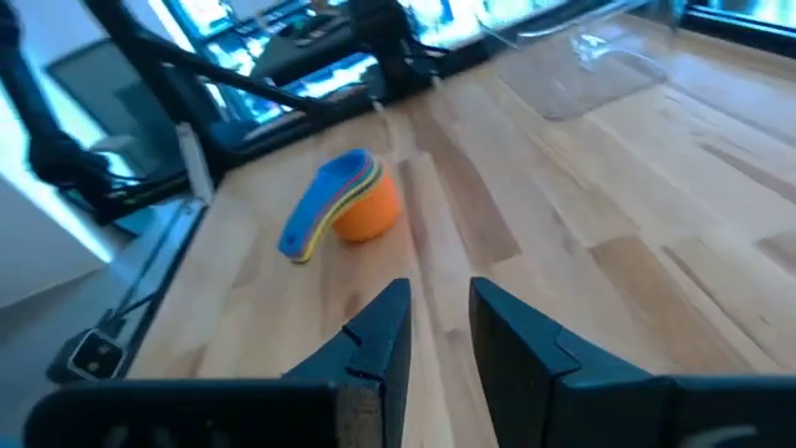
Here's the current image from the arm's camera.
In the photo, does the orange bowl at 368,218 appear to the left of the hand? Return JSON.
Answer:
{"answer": true}
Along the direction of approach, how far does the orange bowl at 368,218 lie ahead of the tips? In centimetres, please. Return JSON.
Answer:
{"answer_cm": 28.5}
